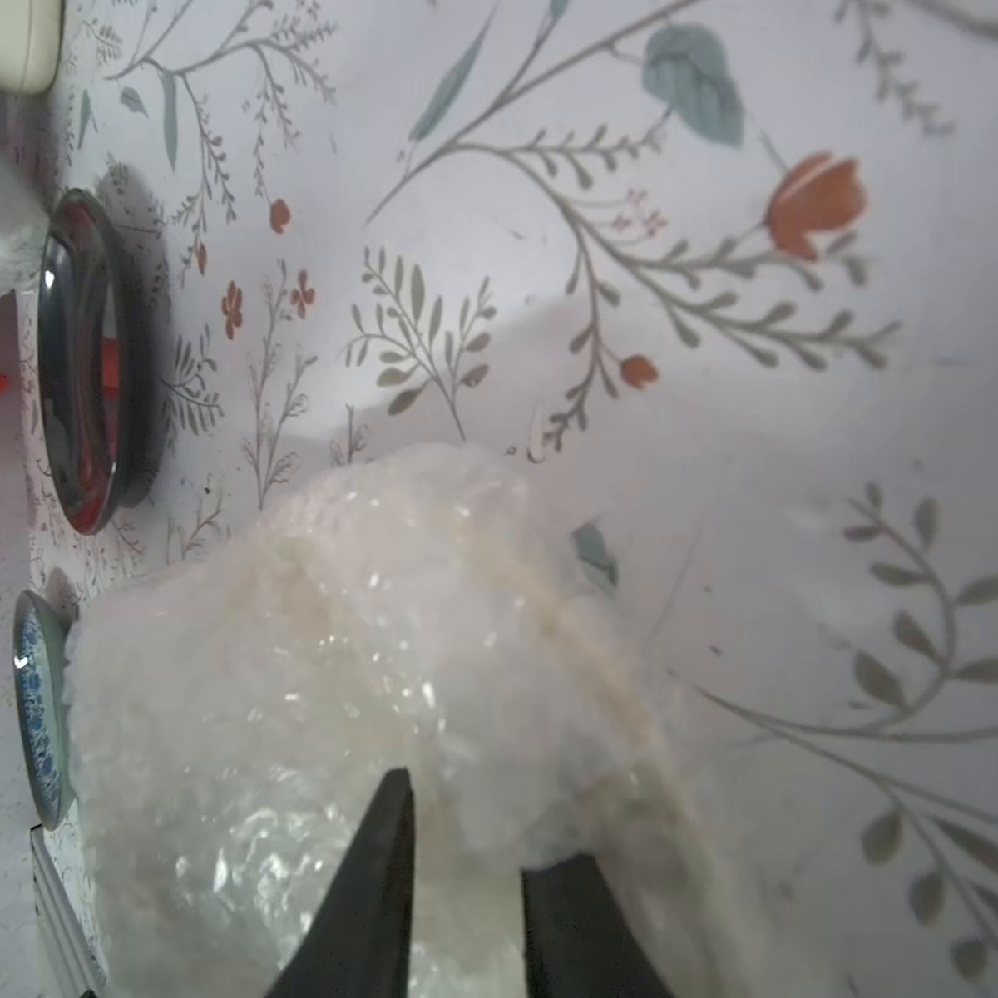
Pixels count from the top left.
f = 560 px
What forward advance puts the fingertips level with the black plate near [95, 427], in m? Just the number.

0.192

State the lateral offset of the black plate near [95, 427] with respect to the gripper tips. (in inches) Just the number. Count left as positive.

7.3

